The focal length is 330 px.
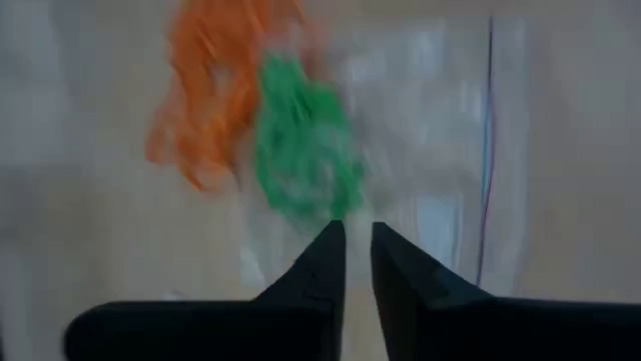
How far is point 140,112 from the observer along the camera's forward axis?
26.2 centimetres

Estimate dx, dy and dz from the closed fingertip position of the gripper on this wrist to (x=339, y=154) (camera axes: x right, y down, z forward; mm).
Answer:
(0, -36, 105)

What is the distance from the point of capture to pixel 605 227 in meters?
0.172

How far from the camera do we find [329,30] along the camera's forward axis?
227 millimetres

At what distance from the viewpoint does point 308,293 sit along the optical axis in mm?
61

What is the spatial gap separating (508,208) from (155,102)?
264 mm

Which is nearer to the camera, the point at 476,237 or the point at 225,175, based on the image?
the point at 476,237

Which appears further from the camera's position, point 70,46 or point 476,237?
point 70,46

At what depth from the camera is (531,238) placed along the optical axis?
0.592 feet

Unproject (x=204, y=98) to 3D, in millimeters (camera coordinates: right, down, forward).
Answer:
(-89, -63, 245)

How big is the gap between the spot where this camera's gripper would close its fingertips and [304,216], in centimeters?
10.9

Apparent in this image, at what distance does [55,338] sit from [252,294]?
0.180 meters

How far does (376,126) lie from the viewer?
0.211m

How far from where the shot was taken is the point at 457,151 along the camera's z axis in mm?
196

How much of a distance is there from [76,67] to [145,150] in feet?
0.380

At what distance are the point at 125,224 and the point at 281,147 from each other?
14.4cm

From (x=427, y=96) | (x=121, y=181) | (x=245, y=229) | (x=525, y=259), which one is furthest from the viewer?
(x=121, y=181)

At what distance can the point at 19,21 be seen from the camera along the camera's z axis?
314 mm

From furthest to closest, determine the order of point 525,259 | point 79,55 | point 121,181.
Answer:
point 79,55
point 121,181
point 525,259

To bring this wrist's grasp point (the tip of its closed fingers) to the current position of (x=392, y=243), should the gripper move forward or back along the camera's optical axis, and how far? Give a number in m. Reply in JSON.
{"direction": "back", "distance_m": 0.024}

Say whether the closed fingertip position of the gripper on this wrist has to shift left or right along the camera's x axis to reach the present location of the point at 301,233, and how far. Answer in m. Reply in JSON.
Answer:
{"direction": "left", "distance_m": 0.024}

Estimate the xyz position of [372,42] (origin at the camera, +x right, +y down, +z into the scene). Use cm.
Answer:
(3.3, -9.4, 21.8)

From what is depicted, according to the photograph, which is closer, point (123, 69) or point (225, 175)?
point (225, 175)

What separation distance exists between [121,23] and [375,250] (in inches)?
12.23

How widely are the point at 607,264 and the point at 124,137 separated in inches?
13.25

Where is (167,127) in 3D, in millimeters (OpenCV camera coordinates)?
(-121, -43, 253)

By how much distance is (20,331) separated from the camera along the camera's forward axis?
26.8 cm
